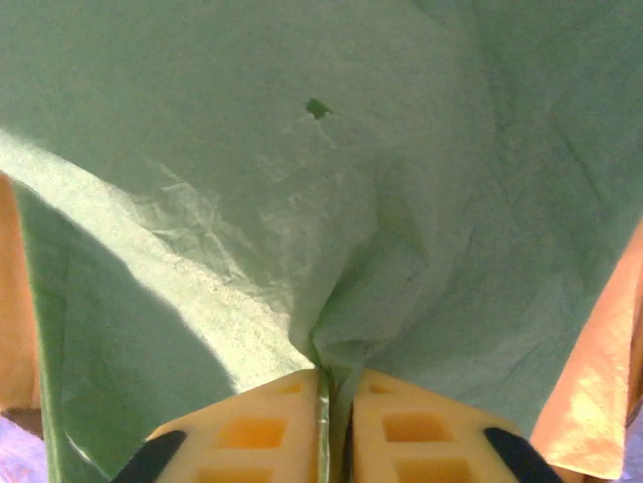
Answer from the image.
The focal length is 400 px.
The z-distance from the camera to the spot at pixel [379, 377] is 83 millimetres.
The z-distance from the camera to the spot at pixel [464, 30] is 100 millimetres.
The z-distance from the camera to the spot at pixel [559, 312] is 109 millimetres.
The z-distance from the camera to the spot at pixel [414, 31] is 101 millimetres.
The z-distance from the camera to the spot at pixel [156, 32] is 112 millimetres.
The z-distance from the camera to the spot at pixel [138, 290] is 127 millimetres.
